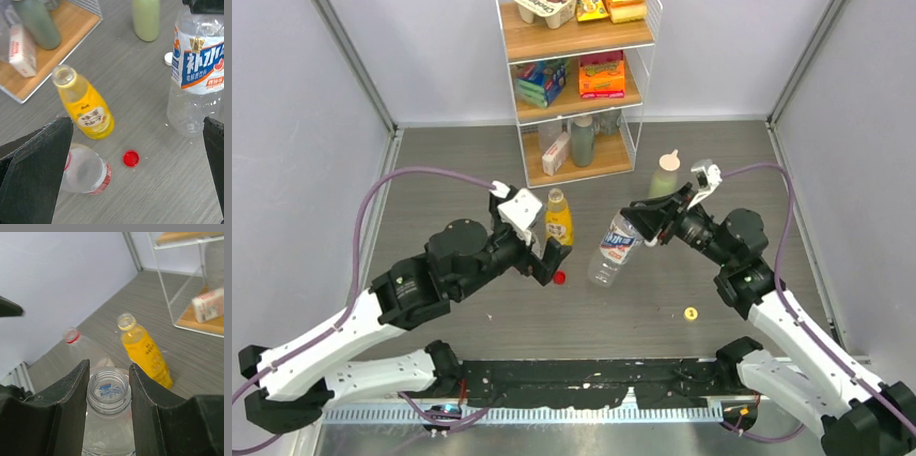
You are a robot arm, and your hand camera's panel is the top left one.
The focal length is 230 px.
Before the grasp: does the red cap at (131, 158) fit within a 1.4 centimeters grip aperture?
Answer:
Nope
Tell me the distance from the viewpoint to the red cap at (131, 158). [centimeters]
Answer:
Around 44.2 centimeters
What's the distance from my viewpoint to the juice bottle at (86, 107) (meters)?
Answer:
Around 0.339 meters
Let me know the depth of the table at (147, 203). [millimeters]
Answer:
Around 411 millimeters
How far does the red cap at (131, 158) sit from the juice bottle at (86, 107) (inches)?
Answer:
Around 6.3 inches
